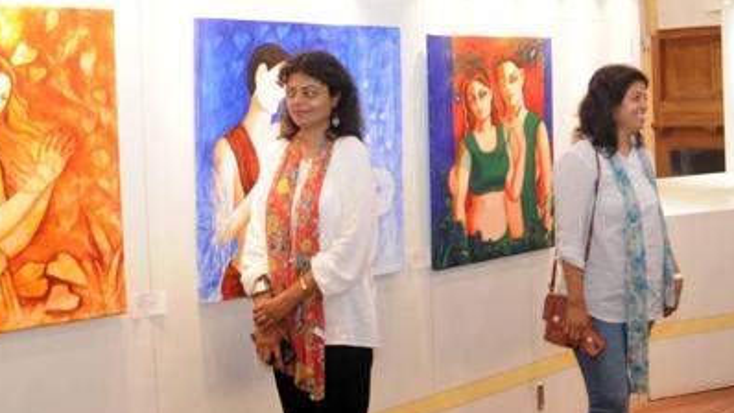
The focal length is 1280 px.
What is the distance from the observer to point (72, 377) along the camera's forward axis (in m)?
4.67

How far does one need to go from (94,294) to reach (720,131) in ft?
35.4

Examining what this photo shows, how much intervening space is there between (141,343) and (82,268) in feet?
1.40

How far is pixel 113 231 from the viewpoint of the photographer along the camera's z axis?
475 centimetres

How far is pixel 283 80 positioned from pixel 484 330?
247cm

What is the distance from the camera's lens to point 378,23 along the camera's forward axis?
587 cm

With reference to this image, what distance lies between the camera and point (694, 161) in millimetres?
14905

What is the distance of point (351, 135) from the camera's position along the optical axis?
461 centimetres

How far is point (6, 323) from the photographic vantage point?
174 inches

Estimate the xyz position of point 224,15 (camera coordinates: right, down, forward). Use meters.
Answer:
(-0.57, -0.76, 5.14)

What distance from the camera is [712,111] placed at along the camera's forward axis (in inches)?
563

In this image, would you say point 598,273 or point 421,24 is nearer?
point 598,273

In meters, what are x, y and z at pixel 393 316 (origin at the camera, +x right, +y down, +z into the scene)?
(0.13, 0.52, 6.04)

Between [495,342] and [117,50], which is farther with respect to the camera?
[495,342]

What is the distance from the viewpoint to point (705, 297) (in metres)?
8.01

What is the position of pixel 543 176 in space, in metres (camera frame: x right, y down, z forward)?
(0.96, -0.17, 6.96)

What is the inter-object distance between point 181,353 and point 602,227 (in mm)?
1722

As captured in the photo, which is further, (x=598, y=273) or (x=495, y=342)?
(x=495, y=342)

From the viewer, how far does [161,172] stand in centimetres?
495

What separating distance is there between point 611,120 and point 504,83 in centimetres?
168

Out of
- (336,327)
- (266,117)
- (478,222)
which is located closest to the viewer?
(336,327)

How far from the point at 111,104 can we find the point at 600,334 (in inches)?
80.5

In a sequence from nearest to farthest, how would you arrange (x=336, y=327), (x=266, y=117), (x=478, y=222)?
(x=336, y=327) < (x=266, y=117) < (x=478, y=222)
